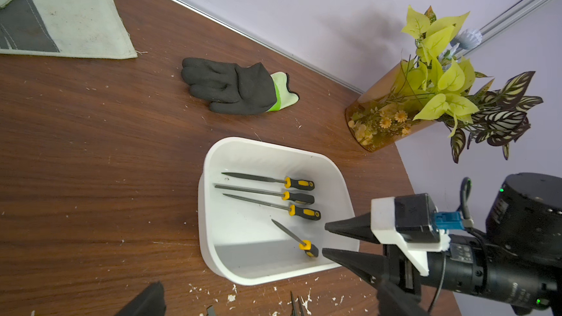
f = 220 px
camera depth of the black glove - 15.3 inches
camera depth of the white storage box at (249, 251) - 11.8 inches
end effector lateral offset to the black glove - left by 1.8 inches
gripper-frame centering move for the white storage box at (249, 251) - left by 1.0 inches, down by 5.8 inches
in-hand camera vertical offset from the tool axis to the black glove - up by 0.8 inches
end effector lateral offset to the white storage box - left by 1.0 inches
